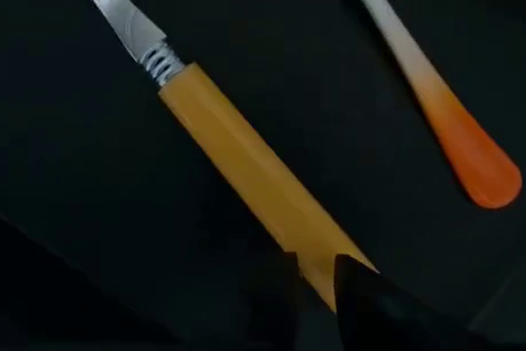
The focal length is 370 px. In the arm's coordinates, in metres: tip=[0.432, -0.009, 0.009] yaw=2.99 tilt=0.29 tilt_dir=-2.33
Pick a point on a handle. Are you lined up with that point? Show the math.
Handle: at (300, 225)
Where the gripper would land: (321, 274)
Gap right in the picture ≈ -0.008 m
Gap up in the picture ≈ 0.016 m
Picture right, in the arm's axes = (cos(yaw), sin(yaw)) = (cos(2.99), sin(2.99)) = (-0.989, 0.151)
Picture up, in the arm's axes = (-sin(yaw), cos(yaw)) = (-0.151, -0.989)
Move = gap right * picture right + gap up * picture up = -0.008 * (-0.989, 0.151) + 0.016 * (-0.151, -0.989) = (0.005, -0.017) m
Target = tip + move = (0.432, -0.009) + (0.005, -0.017) = (0.437, -0.026) m
Length of the move = sqrt(0.005^2 + (-0.017)^2) = 0.018 m
Lined up (within 0.02 m)? 0.018 < 0.02, so yes
